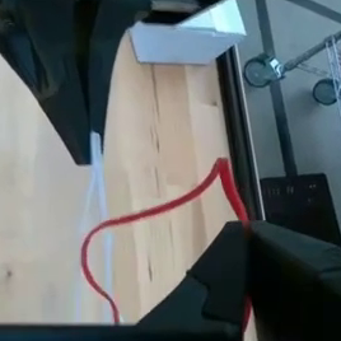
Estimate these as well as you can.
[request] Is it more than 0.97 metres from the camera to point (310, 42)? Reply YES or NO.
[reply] YES
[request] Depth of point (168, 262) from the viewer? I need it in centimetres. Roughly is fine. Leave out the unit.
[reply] 42
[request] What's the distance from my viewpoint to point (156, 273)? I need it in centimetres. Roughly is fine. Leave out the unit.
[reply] 41
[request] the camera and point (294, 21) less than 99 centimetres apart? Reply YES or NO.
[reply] NO
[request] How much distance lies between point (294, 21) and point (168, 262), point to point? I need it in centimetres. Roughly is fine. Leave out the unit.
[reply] 182
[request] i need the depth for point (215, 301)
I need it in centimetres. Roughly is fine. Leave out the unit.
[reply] 6
